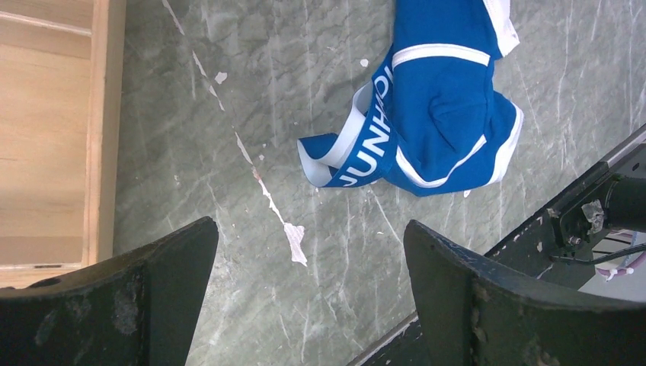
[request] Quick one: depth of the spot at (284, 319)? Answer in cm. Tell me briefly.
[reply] About 25.8 cm from the camera.
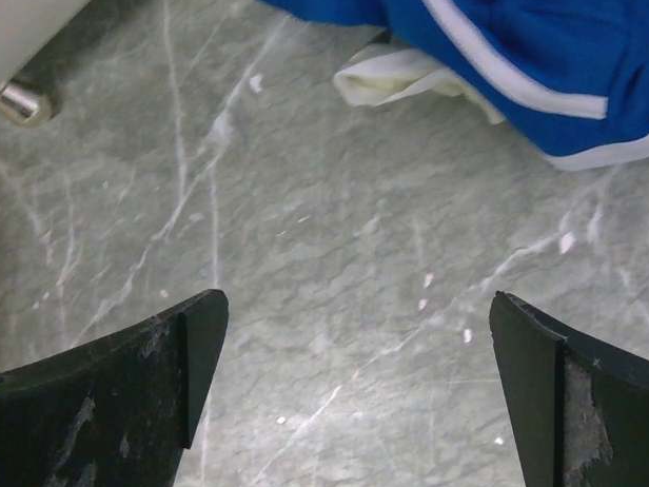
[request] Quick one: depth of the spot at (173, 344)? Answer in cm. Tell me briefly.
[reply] About 12.0 cm from the camera.
